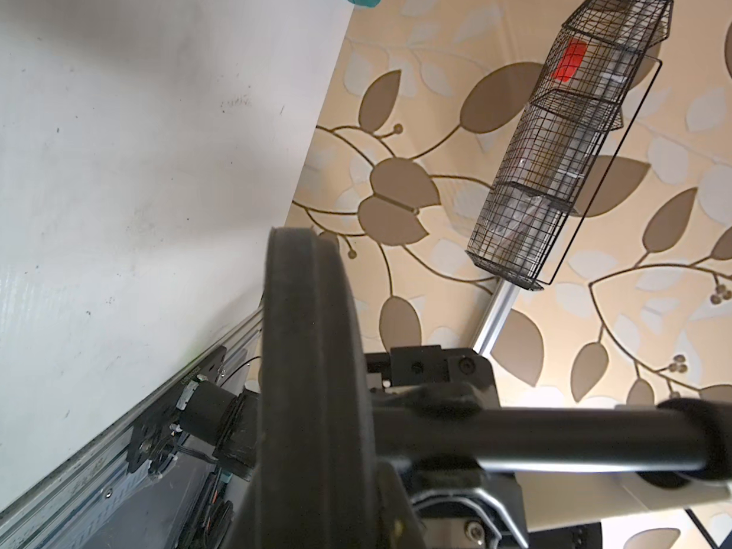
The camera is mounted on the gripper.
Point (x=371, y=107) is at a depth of 70.6 cm.
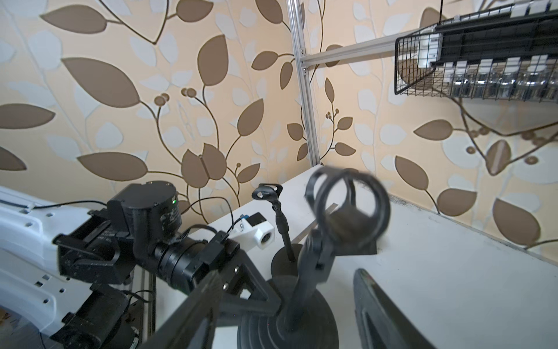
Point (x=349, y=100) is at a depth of 65.4 cm.
